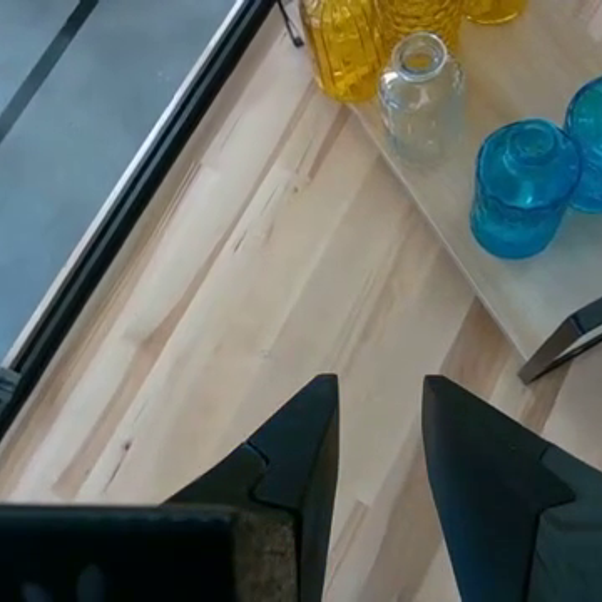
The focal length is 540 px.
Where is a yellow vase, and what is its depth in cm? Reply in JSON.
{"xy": [340, 42], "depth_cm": 41.1}
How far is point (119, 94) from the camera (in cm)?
167.5
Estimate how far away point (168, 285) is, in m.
0.49
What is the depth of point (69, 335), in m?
0.50
